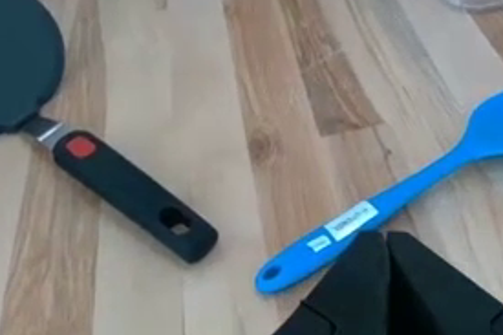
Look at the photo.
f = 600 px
If the wrist turned the camera away from the handle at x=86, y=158, would it be turning right or left?

right

In a per-half count of items, which half's total, left or right, does the handle add to?

left

